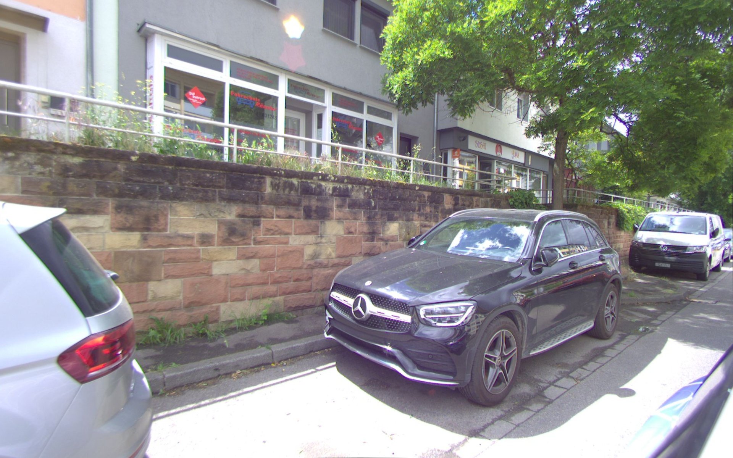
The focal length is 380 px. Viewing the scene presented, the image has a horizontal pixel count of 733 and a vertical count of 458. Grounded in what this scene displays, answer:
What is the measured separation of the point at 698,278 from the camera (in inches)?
422

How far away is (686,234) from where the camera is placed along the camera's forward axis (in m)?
10.9

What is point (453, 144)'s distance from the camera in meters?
13.4

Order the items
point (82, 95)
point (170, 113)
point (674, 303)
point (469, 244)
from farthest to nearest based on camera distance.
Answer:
point (674, 303)
point (469, 244)
point (170, 113)
point (82, 95)

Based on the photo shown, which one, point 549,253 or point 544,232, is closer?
point 549,253

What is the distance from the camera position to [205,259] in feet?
13.7

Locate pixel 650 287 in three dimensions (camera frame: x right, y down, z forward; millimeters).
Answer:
(6037, 1266, 7917)

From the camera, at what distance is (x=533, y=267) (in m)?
3.67

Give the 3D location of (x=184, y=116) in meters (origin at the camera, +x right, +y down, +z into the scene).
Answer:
(-1.91, -1.11, 4.08)

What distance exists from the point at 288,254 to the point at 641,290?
7.20 metres

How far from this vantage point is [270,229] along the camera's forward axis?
15.3 ft

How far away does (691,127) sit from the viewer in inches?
280

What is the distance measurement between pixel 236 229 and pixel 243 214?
197 mm

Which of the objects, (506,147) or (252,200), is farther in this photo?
(506,147)

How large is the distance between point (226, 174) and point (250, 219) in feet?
1.83

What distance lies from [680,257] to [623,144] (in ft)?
11.3

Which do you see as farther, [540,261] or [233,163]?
[233,163]

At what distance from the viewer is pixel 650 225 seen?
12.7 m

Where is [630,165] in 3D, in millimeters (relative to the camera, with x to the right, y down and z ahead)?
(8000, -1700, 11261)

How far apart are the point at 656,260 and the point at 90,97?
13.2 metres

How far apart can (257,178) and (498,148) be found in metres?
13.3

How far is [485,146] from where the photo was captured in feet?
49.0

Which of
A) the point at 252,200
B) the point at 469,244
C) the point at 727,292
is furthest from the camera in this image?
the point at 727,292
